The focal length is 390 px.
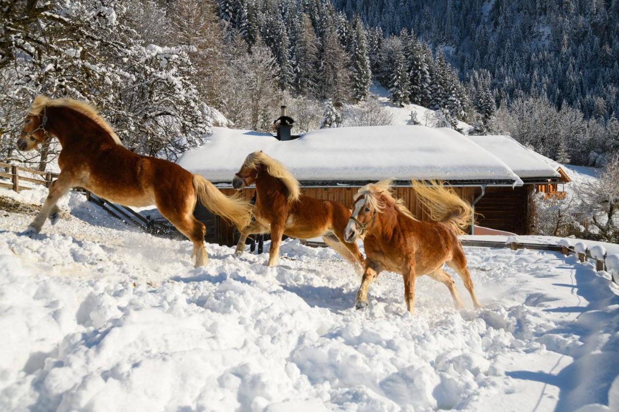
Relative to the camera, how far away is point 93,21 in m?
8.56

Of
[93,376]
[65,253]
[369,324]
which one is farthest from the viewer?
[65,253]

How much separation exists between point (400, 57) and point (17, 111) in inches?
2653

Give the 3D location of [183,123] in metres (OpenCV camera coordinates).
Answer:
(-5.28, -3.46, 16.17)

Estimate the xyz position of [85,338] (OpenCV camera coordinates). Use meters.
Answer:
(-1.43, 0.85, 2.47)

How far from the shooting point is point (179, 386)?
225 centimetres

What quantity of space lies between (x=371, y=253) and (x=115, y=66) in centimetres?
1347

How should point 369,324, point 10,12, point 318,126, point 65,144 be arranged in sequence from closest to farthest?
point 369,324 < point 65,144 < point 10,12 < point 318,126

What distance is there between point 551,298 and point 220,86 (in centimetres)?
3495

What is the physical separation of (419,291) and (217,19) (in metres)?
41.1

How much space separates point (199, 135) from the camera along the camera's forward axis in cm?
1777

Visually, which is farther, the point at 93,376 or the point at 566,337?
the point at 566,337

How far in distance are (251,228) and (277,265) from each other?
3.81ft

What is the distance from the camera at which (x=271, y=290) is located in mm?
4430

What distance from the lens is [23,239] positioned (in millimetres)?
4395

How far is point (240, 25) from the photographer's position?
66.8 metres

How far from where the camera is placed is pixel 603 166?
63.1 meters

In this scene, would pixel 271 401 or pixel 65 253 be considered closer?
pixel 271 401

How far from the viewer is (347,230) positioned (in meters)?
4.51

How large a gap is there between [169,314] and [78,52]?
303 inches

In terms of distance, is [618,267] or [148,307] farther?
[618,267]

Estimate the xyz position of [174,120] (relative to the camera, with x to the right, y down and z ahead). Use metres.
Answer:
(-6.01, -3.84, 17.22)

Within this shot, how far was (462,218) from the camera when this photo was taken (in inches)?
251
